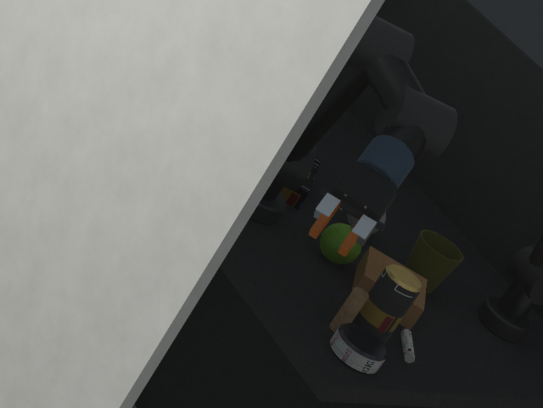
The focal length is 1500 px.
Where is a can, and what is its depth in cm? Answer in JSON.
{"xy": [358, 348], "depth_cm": 223.4}
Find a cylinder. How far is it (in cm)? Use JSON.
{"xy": [349, 308], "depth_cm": 230.3}
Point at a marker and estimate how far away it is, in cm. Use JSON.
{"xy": [407, 345], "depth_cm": 238.2}
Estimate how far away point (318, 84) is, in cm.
174.2
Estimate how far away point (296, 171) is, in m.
2.485
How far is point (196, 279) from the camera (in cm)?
185.3
